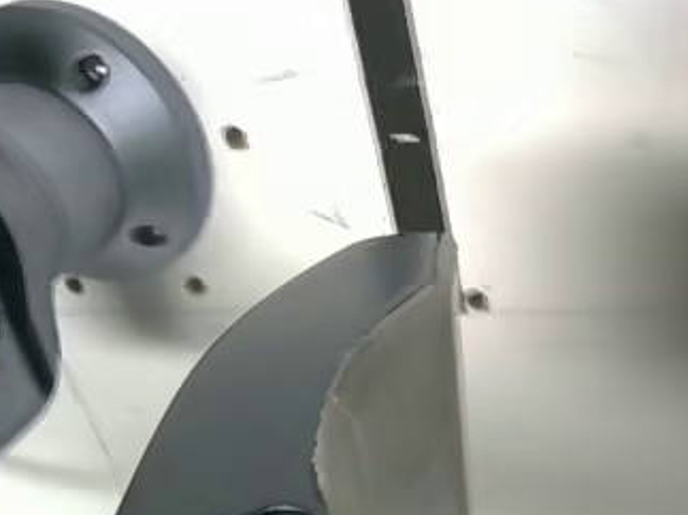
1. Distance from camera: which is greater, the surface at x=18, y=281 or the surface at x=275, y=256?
surface at x=275, y=256
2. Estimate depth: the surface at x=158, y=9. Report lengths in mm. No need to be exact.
291
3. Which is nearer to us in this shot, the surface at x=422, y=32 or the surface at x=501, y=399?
surface at x=422, y=32
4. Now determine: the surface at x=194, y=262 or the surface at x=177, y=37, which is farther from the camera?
surface at x=194, y=262
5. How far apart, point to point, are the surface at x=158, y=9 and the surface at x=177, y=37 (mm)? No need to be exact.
10
